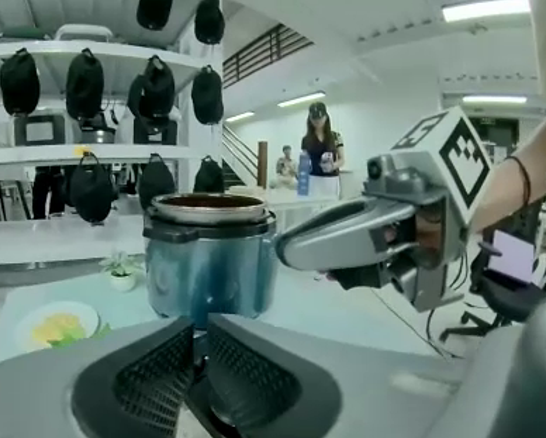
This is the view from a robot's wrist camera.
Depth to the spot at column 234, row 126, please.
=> approx. 582.8 centimetres
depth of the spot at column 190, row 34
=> approx. 105.6 centimetres
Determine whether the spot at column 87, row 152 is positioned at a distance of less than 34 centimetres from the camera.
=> no
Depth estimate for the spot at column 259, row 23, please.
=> approx. 326.3 centimetres
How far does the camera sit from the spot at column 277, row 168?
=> approx. 477.5 centimetres
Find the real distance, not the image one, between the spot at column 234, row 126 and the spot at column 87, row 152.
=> approx. 583.5 centimetres
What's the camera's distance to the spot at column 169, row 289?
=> approx. 30.4 centimetres
